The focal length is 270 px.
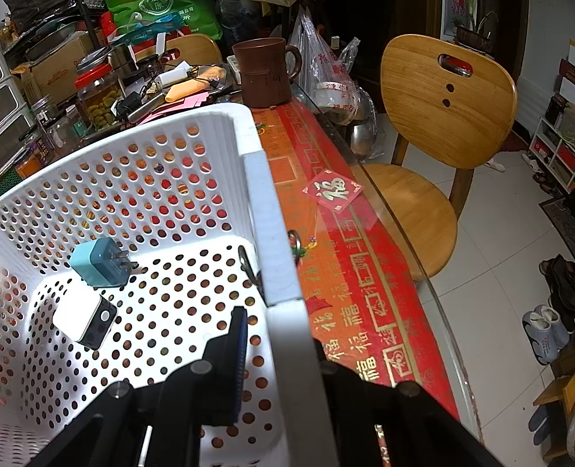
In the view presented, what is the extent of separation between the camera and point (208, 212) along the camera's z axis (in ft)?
0.73

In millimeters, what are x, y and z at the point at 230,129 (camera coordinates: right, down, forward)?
(-34, -65, 157)

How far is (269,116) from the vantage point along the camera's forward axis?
1.364ft

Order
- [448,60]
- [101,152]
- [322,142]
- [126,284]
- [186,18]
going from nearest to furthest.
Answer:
[101,152] → [126,284] → [322,142] → [448,60] → [186,18]

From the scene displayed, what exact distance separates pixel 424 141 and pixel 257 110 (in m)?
0.57

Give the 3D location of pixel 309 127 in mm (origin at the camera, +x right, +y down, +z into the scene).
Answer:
(34, -159, 382)

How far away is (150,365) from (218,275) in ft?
0.31

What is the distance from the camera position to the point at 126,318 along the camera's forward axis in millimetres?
192

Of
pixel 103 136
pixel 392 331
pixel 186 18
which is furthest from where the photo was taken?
pixel 186 18

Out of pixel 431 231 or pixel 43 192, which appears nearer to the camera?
pixel 43 192

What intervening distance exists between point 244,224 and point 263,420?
153 millimetres

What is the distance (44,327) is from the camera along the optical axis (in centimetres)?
18.5

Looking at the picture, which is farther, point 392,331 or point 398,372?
point 392,331

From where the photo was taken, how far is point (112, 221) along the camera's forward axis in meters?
0.20

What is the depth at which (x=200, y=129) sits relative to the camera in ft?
0.54

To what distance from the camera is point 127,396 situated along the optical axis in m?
0.06

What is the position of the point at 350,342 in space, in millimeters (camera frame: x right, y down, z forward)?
(49, 81, 187)

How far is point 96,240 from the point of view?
194 mm

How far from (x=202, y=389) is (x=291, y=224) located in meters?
0.20

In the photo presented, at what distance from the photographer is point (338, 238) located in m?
0.25

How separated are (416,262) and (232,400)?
20.8 centimetres

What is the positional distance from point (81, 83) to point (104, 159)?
17.49 inches

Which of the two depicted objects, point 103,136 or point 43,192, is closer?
point 43,192
